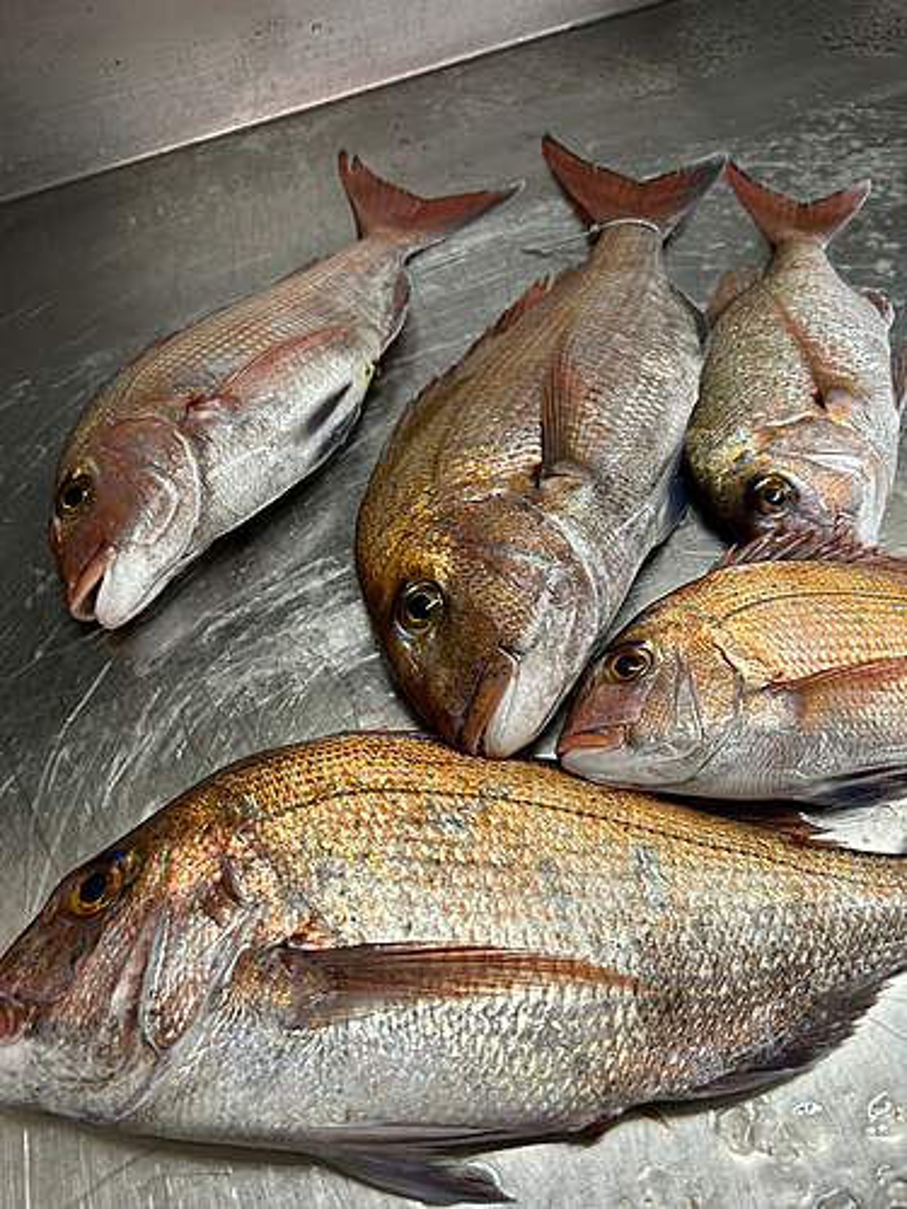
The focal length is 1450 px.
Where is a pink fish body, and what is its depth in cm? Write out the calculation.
Pixel: (235, 405)
Endpoints: (61, 583), (487, 192)
Apparent size = sqrt((487 - 61)**2 + (583 - 192)**2) = 578 px
True size ~ 35.0 cm
Depth = focal length * true size / apparent size = 1450 * 35.0 / 578 = 87.8 cm
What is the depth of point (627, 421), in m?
0.820
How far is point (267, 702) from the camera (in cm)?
84.2
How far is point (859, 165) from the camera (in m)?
1.082
